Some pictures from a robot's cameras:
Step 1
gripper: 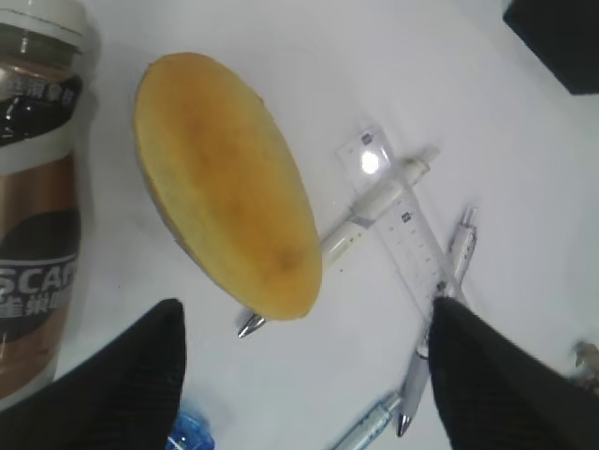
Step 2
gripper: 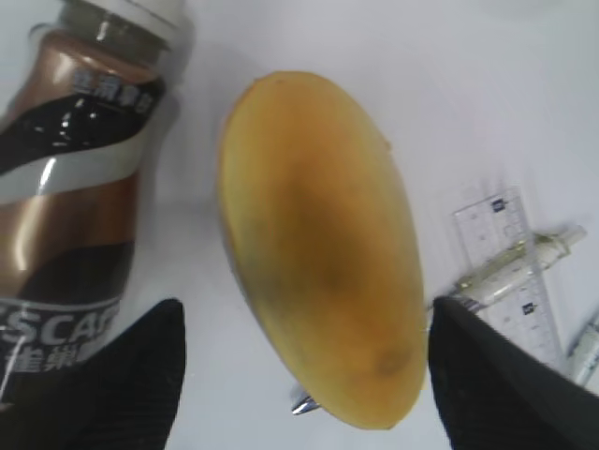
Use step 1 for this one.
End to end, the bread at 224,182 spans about 11.5 centimetres.
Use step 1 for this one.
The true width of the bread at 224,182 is 5.7 centimetres.
